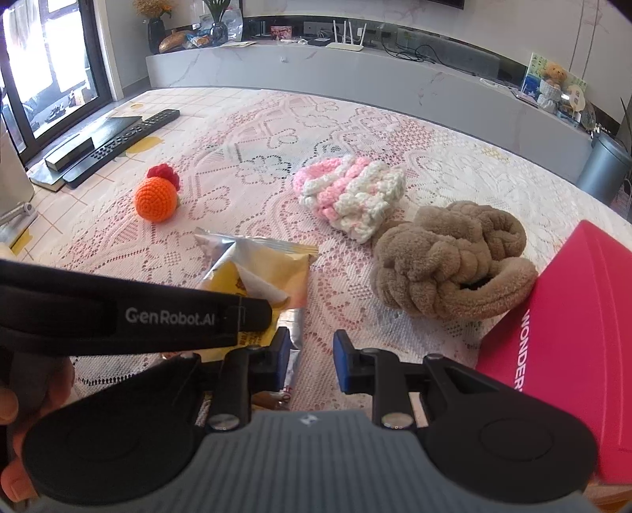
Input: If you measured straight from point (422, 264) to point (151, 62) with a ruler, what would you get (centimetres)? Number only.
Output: 262.9
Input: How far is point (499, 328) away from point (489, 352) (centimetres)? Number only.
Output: 1.7
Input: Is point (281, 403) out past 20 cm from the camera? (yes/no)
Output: no
